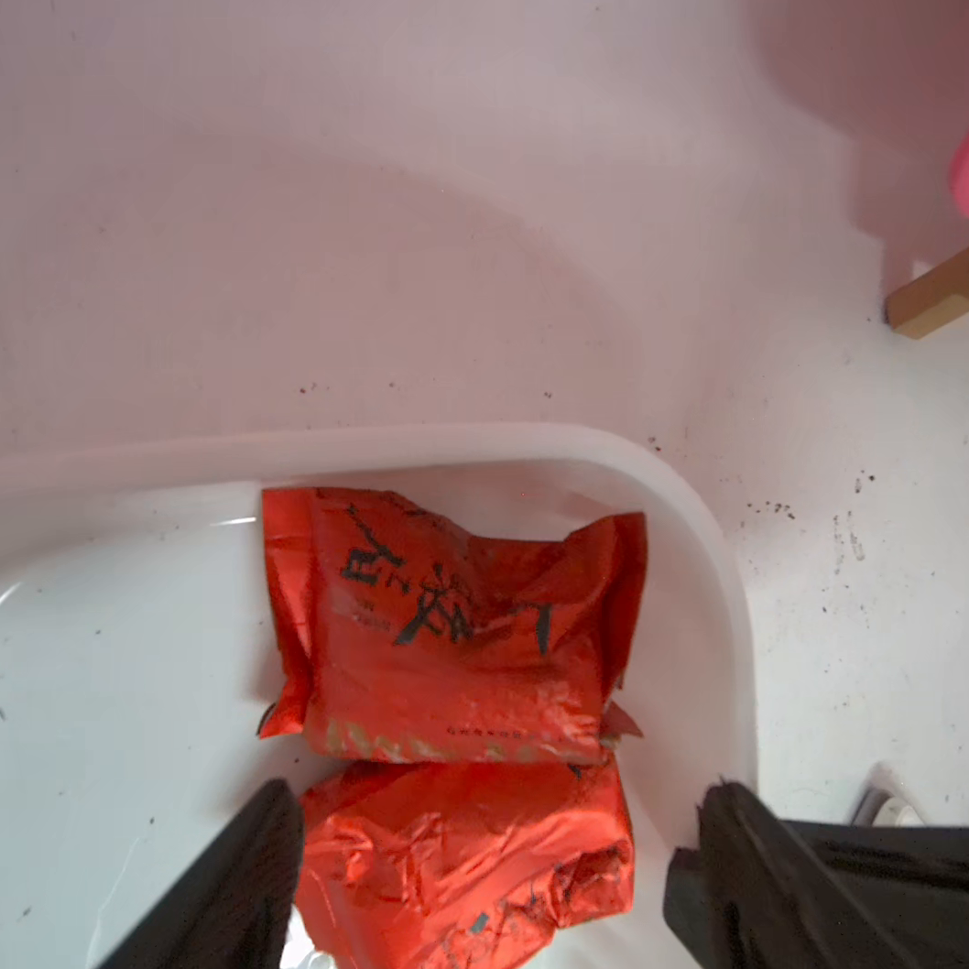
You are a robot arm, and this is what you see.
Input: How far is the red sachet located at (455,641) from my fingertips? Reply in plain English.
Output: Straight-line range from the fingertips to the red sachet located at (455,641): 41 mm.
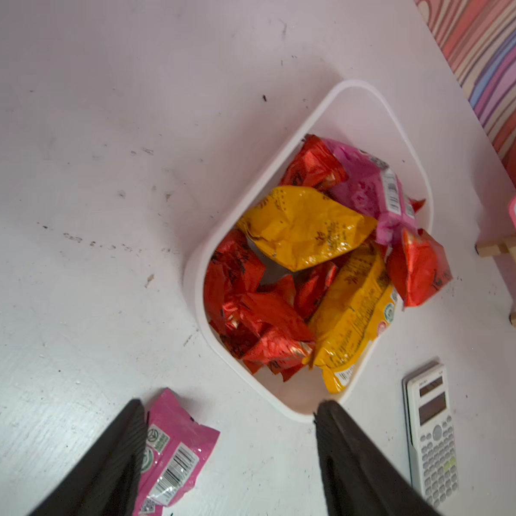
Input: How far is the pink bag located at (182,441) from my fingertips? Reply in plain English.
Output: Straight-line range from the fingertips to the pink bag located at (182,441): 133 mm.
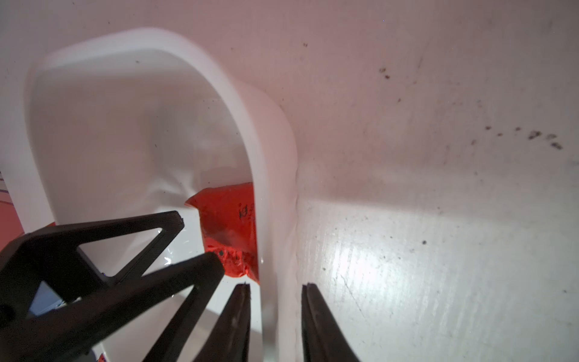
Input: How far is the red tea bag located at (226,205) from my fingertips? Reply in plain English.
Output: Straight-line range from the fingertips to the red tea bag located at (226,205): 61 mm.
